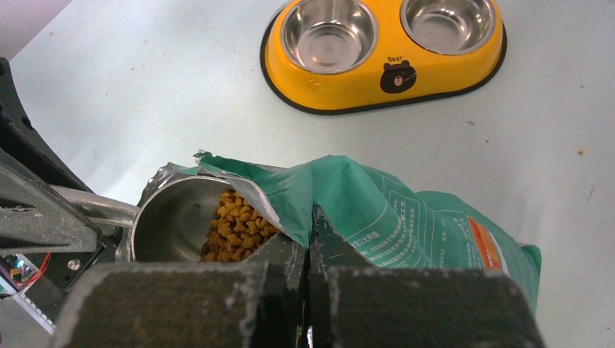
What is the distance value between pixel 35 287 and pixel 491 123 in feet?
2.189

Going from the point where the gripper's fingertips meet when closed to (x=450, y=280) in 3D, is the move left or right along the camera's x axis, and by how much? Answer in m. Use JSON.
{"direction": "right", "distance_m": 0.016}

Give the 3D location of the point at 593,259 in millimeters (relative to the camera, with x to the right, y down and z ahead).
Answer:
(360, 108, 393)

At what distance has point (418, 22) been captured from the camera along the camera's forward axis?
485 mm

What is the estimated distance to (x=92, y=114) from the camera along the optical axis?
18.95 inches

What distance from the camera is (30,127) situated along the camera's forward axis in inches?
7.59

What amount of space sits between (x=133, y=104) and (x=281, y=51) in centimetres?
24.6

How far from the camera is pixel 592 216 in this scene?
0.406 m

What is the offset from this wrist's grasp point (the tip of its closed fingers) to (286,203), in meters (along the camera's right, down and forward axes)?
(-0.008, -0.007, -0.038)

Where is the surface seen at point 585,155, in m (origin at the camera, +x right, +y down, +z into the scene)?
(0.382, -0.028, 0.428)

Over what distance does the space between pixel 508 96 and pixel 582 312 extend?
0.298 meters

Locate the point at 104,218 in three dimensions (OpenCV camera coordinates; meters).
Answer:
(-0.124, 0.026, 0.187)

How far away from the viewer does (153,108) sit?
47.9cm

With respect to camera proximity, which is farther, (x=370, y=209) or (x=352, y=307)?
(x=370, y=209)

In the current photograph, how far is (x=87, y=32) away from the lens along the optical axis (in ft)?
1.717

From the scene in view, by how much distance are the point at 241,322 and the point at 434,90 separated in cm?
48.2

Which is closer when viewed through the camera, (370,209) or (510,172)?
(370,209)

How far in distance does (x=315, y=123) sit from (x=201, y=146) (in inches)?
6.68

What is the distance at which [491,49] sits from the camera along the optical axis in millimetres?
437

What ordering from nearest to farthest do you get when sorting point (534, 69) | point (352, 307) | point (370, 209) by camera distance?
1. point (352, 307)
2. point (370, 209)
3. point (534, 69)

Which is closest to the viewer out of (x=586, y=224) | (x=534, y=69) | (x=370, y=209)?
(x=370, y=209)

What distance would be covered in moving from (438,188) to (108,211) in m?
0.381

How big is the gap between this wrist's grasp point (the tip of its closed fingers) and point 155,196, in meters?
0.094

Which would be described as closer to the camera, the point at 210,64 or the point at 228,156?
the point at 228,156

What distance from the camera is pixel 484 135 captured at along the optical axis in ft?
1.454

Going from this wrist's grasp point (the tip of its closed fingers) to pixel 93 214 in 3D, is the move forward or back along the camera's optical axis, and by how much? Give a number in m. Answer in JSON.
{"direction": "forward", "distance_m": 0.035}

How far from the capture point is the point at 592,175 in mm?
421
